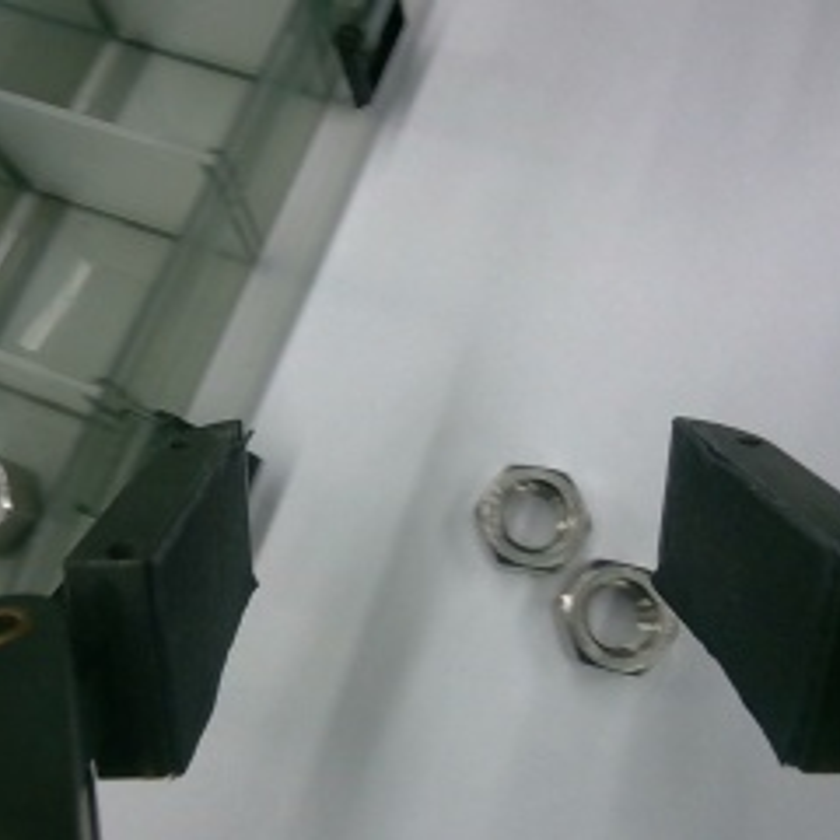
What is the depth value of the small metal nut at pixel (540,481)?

15.6 centimetres

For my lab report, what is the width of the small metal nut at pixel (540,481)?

2.3 centimetres

